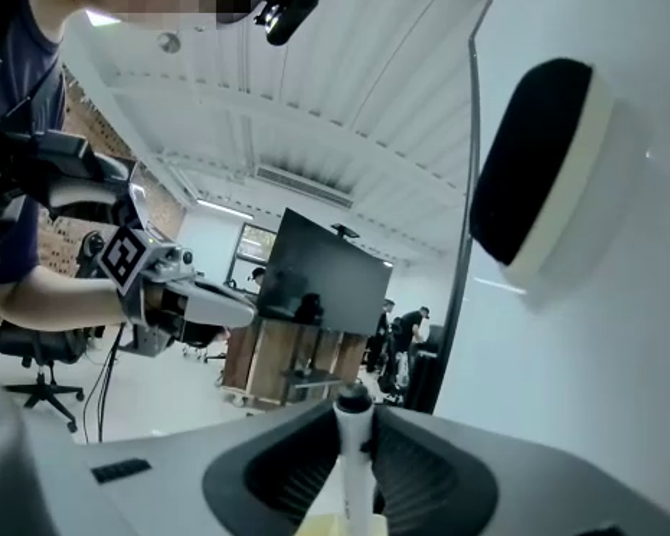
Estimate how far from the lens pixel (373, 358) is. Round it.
146 inches

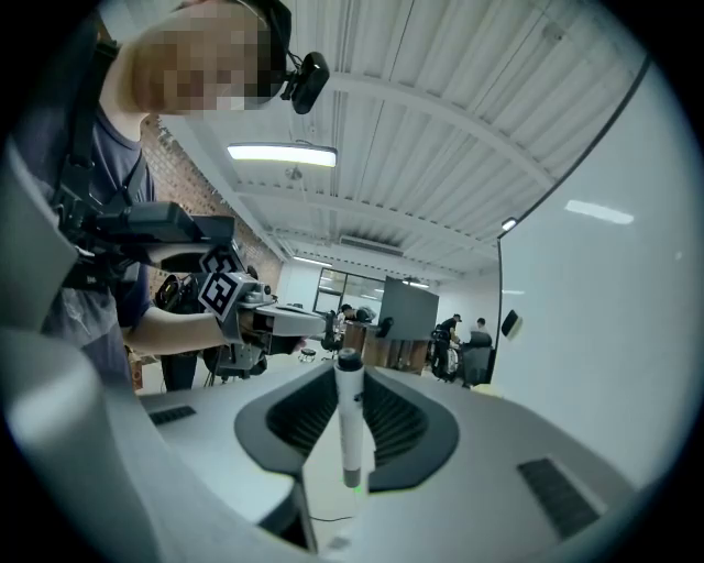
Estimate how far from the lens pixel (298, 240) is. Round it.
158 inches

